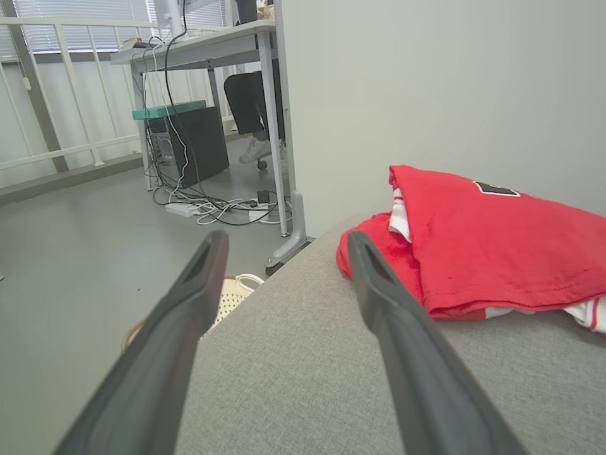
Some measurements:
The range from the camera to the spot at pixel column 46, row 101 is seven feet.
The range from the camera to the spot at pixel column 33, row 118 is seven feet.
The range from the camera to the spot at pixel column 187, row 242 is four feet.
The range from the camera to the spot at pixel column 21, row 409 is two feet.
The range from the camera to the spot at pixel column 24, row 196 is seven feet.
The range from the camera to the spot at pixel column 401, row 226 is one foot.
